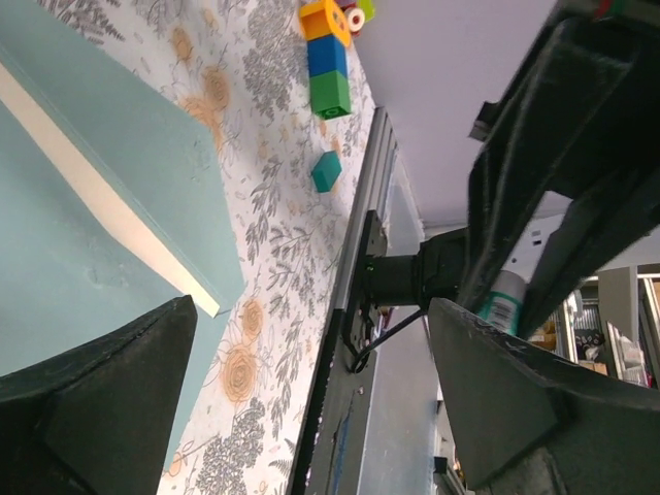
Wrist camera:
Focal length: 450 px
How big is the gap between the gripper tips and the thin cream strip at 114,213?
Roughly 13.6 cm.
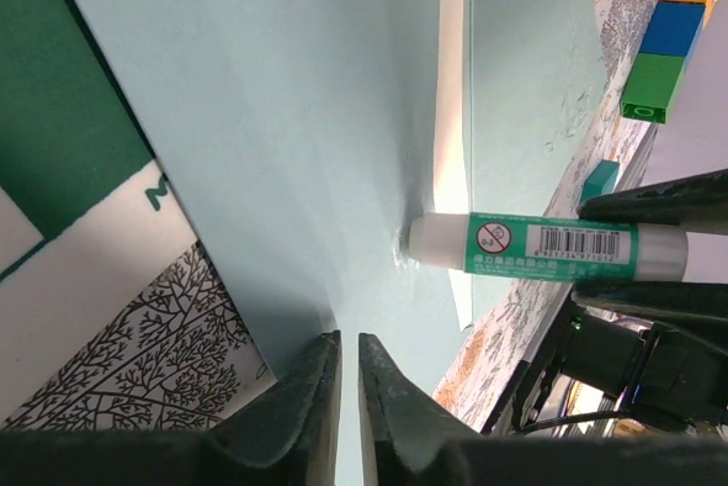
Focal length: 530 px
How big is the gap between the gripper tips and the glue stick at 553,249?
Roughly 6.6 cm.
